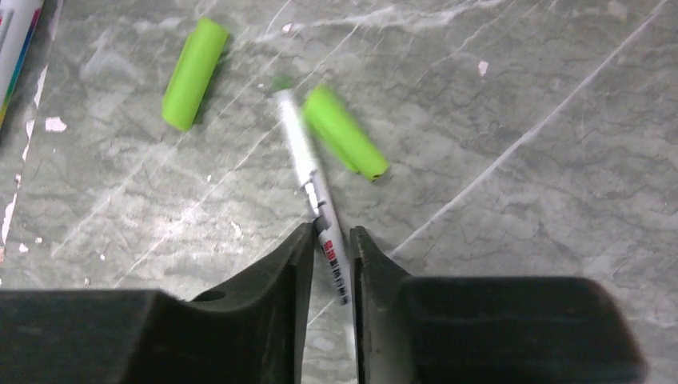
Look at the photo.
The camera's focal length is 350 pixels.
How wide is the bright green pen cap located at (203, 47), so I know how far to open the claw?

13 millimetres

I need the length of the bright green pen cap located at (203, 47).

42 millimetres

